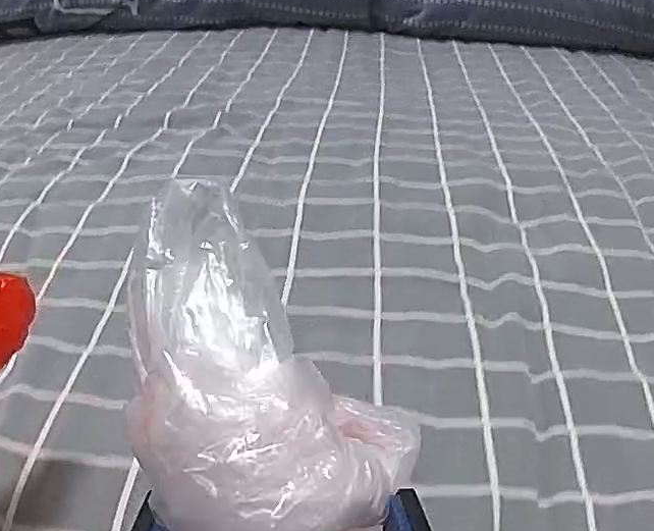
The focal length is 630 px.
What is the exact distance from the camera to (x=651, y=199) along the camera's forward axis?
448 millimetres

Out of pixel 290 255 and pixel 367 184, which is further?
pixel 367 184

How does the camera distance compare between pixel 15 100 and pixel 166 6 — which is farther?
pixel 166 6

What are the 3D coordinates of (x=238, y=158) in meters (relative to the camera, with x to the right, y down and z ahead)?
(-0.067, -0.084, 0.482)

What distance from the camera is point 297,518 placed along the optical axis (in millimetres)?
100

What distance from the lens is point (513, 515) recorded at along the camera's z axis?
226 millimetres

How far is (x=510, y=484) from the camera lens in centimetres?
23.8

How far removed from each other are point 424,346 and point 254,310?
20.0cm

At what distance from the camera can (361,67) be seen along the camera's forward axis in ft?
2.40

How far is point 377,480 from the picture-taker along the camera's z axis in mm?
108

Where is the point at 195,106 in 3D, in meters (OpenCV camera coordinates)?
(-0.128, -0.160, 0.602)

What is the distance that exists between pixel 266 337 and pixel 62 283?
279mm

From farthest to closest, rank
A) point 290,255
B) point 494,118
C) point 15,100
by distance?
point 15,100
point 494,118
point 290,255

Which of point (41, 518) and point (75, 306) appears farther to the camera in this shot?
point (75, 306)

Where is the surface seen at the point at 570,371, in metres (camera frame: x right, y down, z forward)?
(0.125, 0.051, 0.300)

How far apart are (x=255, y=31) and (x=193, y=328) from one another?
81.9 centimetres

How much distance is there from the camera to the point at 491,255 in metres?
0.38

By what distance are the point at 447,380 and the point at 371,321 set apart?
0.183 feet

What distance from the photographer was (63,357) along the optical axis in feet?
0.99

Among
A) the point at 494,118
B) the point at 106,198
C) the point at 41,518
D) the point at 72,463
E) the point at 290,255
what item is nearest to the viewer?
the point at 41,518

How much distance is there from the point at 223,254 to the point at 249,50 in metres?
0.71

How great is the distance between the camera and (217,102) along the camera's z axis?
0.61 m

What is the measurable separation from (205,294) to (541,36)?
33.77 inches
